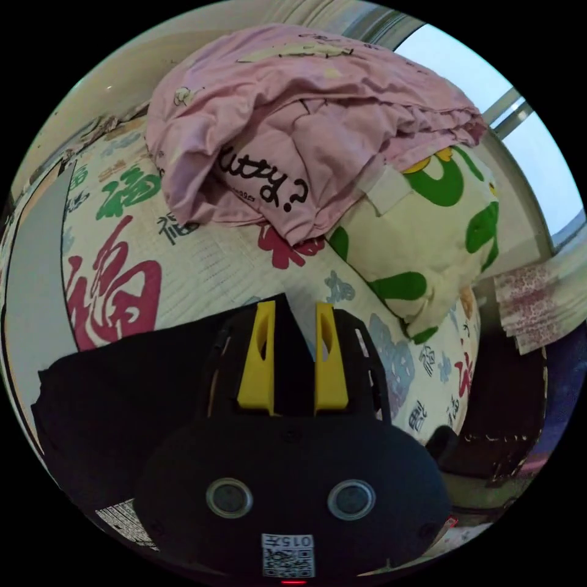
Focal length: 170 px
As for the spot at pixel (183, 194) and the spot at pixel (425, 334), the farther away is the spot at pixel (425, 334).
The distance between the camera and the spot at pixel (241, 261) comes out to 25.8cm.
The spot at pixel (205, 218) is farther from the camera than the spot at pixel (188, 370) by 6.4cm.
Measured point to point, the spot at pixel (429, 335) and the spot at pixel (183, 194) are 50.3cm apart.
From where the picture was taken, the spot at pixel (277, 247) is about 28.8cm away.
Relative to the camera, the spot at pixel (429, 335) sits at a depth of 28.1cm.
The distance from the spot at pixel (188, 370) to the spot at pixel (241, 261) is 17.5cm.
